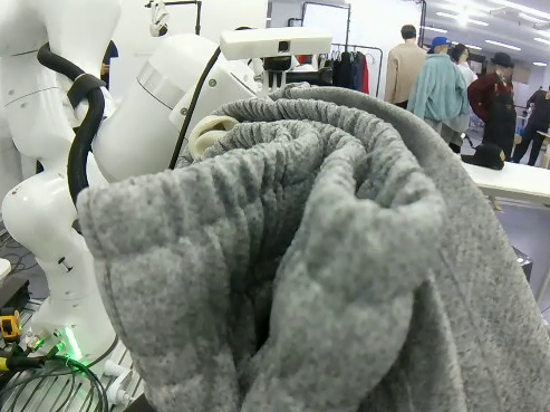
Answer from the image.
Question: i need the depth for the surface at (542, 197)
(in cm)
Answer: 162.7 centimeters

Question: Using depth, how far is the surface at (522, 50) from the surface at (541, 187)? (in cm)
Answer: 528.5 centimeters

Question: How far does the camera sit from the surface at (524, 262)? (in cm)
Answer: 191.5 centimeters

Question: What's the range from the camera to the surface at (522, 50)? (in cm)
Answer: 547.8 centimeters

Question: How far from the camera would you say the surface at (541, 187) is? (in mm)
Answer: 1723 millimeters

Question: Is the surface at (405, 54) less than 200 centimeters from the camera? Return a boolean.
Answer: False

